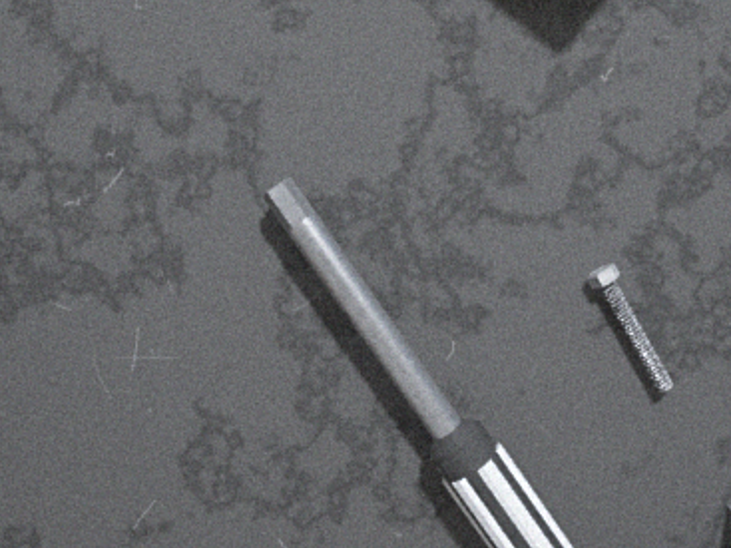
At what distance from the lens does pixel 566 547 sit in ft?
0.614

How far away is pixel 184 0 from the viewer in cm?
18.9

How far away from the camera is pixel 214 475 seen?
0.649 ft

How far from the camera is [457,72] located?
190 mm

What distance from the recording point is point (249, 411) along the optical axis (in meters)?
0.197

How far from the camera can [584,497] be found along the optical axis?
0.197m

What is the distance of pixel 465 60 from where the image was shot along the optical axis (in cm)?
18.9

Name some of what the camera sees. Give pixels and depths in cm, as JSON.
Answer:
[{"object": "bolt", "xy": [630, 323], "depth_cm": 18.9}, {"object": "screwdriver", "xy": [465, 453], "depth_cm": 18.1}]

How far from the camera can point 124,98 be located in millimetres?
191
